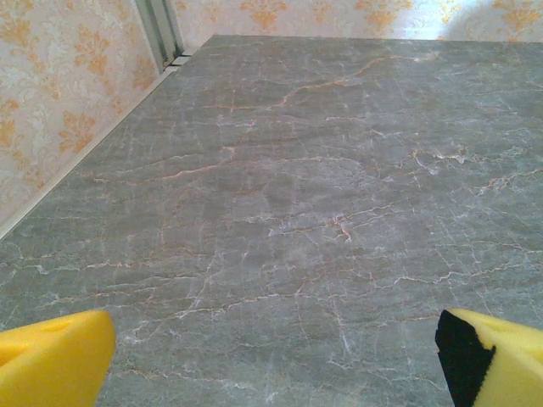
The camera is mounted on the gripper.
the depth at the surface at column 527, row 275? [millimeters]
176 mm.
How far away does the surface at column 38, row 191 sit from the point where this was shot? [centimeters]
33.1 cm.
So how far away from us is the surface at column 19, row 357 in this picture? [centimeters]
6.7 cm.
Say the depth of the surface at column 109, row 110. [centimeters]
40.6 cm.
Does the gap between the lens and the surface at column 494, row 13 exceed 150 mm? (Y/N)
Y.
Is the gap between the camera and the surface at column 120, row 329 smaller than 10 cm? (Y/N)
N.
